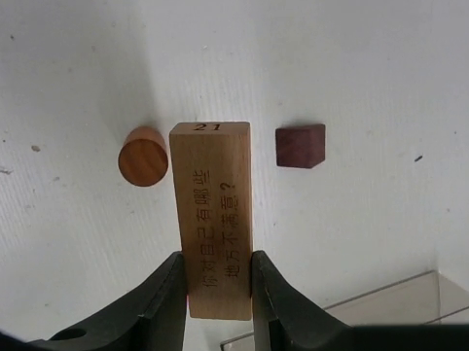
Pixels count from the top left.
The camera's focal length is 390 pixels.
Q: If you widened the canvas to add room next to the orange round on the side away from the dark block at (300, 145), which edge would you extend, right or left? Format: JSON
A: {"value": "left"}
Q: Of the two upright gridlines in a rule-of-thirds overlay, which one, right or left, is closer to the orange round? Format: JSON
A: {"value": "left"}
